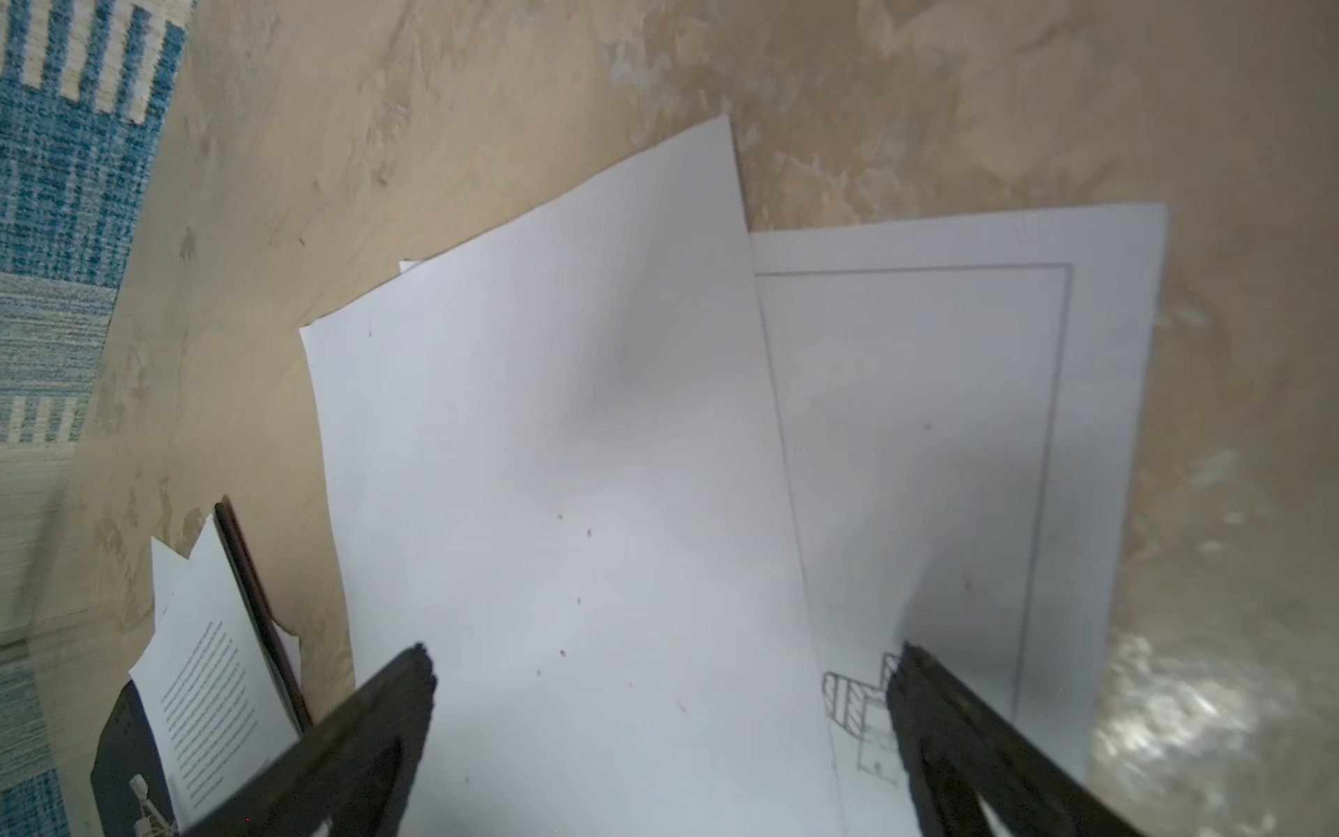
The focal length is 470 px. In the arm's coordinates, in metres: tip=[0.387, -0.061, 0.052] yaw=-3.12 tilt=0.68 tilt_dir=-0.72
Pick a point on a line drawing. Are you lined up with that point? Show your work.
Line drawing: pixel (941, 435)
Where the gripper would land if it went straight down: (726, 613)
Gap right in the picture ≈ 0.049 m
Gap up in the picture ≈ 0.046 m
Picture right, in the arm's axes = (cos(yaw), sin(yaw)) = (cos(-3.12), sin(-3.12)) = (-1.000, -0.022)
Picture up, in the arm's axes = (-sin(yaw), cos(yaw)) = (0.022, -1.000)
Move = gap right * picture right + gap up * picture up = 0.049 * (-1.000, -0.022) + 0.046 * (0.022, -1.000) = (-0.048, -0.047) m
Goal = tip + move = (0.387, -0.061) + (-0.048, -0.047) = (0.339, -0.108) m
Distance to move = sqrt((-0.048)^2 + (-0.047)^2) = 0.067 m
Lined up (within 0.02 m)? 0.067 >= 0.02, so no
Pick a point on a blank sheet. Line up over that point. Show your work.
Blank sheet: pixel (551, 435)
Where the gripper would land if it went straight down: (726, 613)
Gap right in the picture ≈ -0.058 m
Gap up in the picture ≈ 0.042 m
Picture right, in the arm's axes = (cos(yaw), sin(yaw)) = (cos(-3.12), sin(-3.12)) = (-1.000, -0.022)
Picture up, in the arm's axes = (-sin(yaw), cos(yaw)) = (0.022, -1.000)
Move = gap right * picture right + gap up * picture up = -0.058 * (-1.000, -0.022) + 0.042 * (0.022, -1.000) = (0.059, -0.041) m
Goal = tip + move = (0.387, -0.061) + (0.059, -0.041) = (0.446, -0.102) m
Distance to move = sqrt(0.059^2 + (-0.041)^2) = 0.072 m
Lined up before the move (within 0.02 m)? 0.072 >= 0.02, so no
